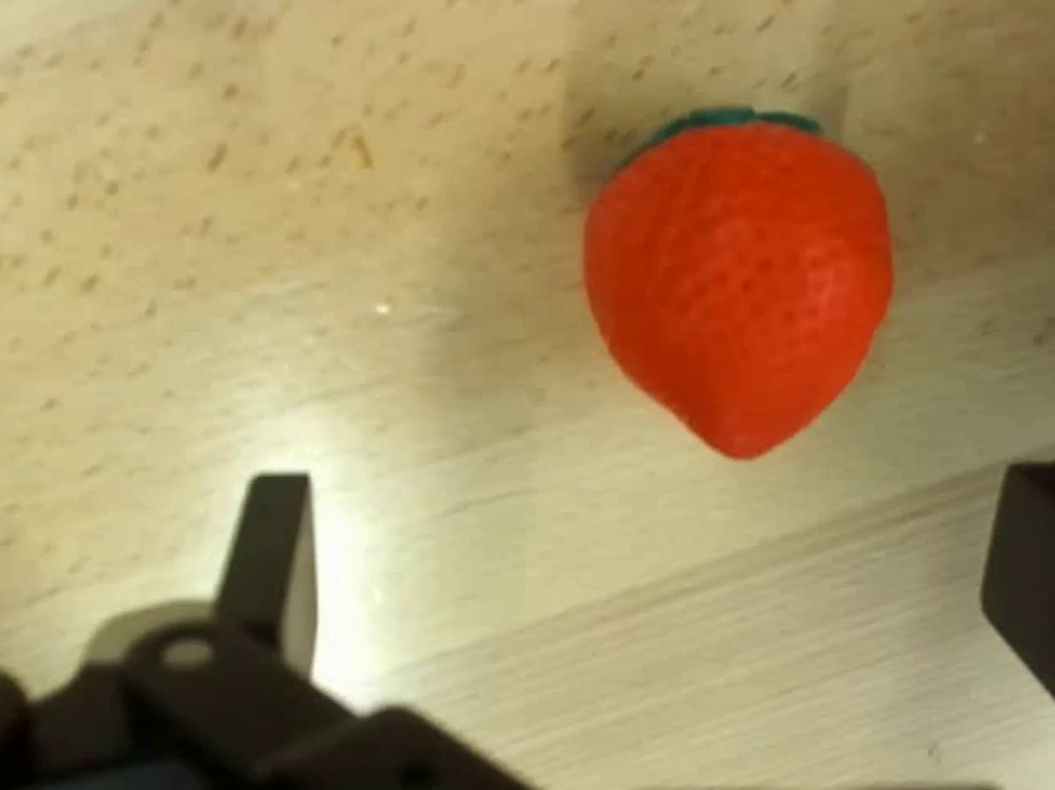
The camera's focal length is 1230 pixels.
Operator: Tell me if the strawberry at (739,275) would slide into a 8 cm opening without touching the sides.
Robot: yes
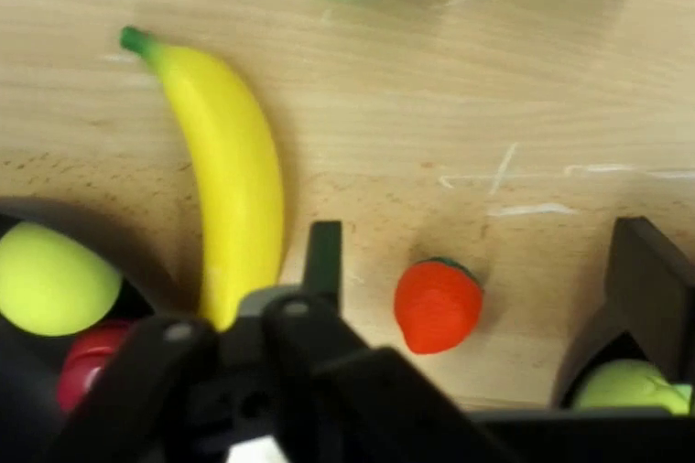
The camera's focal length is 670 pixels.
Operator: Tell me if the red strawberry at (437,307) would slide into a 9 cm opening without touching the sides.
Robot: yes
